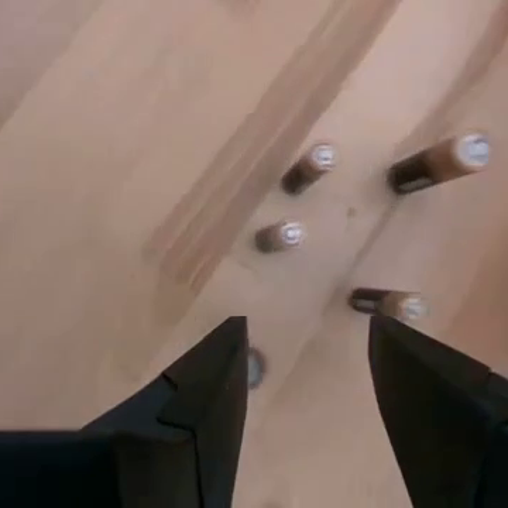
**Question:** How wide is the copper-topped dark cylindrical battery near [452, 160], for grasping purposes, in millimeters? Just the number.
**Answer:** 12

